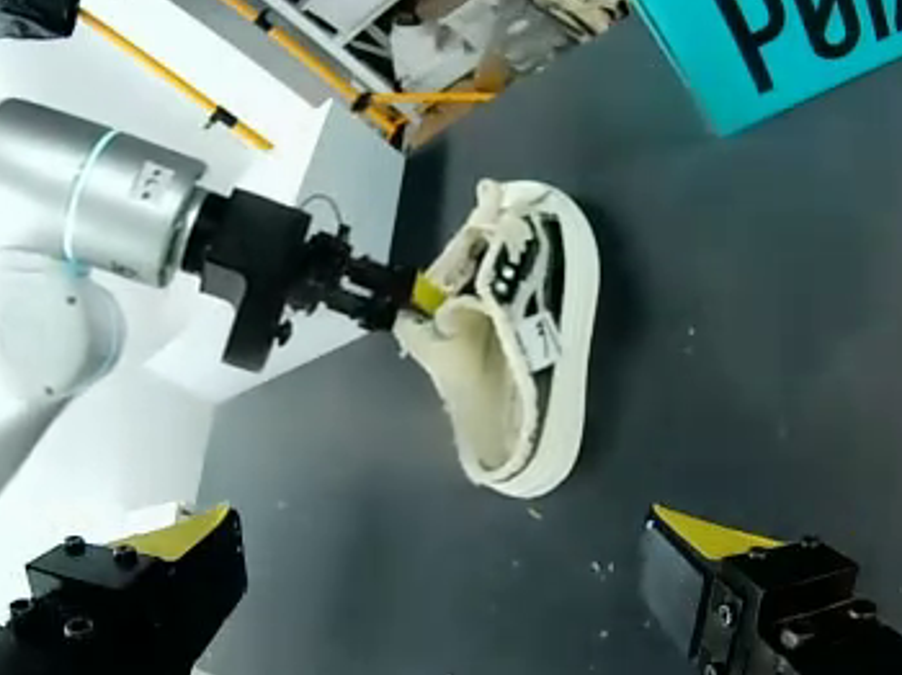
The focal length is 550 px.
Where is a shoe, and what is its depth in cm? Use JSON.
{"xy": [521, 346], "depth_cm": 33.6}
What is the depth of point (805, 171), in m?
0.317
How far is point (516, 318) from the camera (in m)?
0.342
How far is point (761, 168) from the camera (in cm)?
34.6
